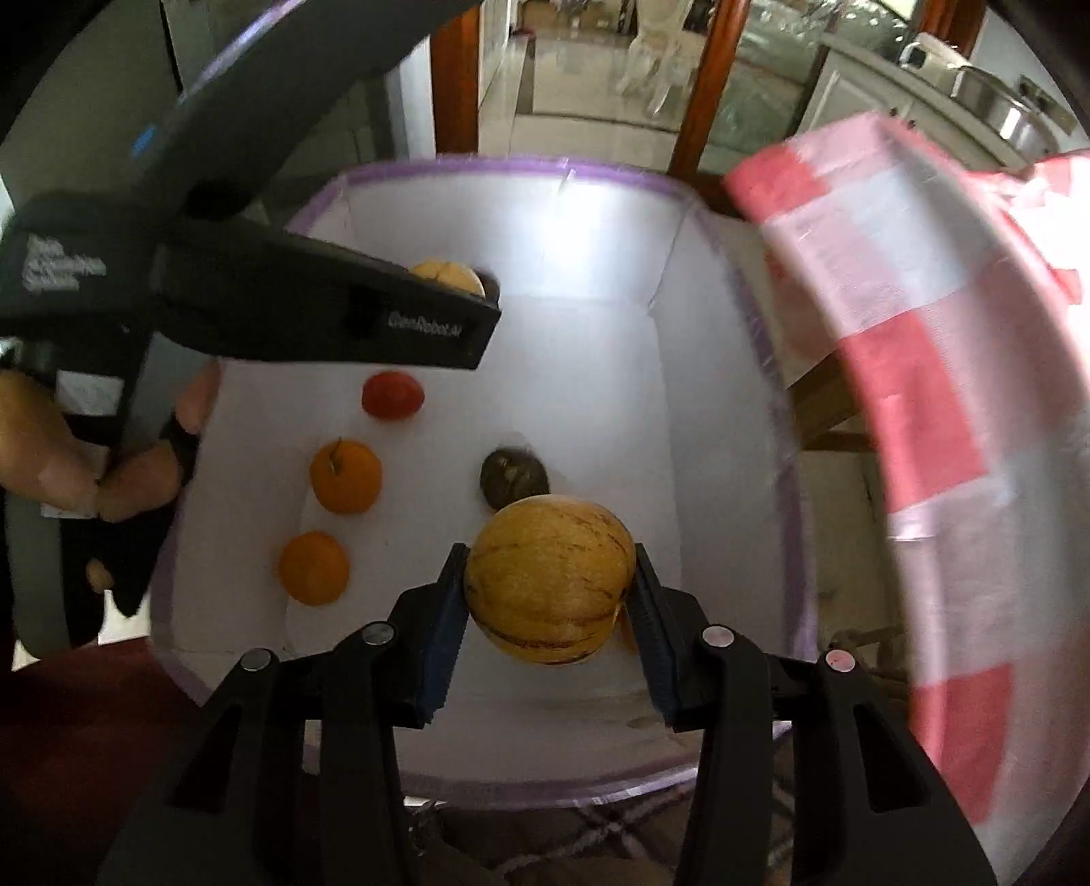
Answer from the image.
> Poking the orange at (x=346, y=471) so it drifts away from the streaked yellow fruit at (x=550, y=567): right or left side, as the camera sees it? Format: JSON
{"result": "right"}
> Camera's view: is leftward or rightward the way to push the streaked yellow fruit at (x=550, y=567) so it ends up touching the orange at (x=346, y=471)? Format: JSON
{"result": "leftward"}
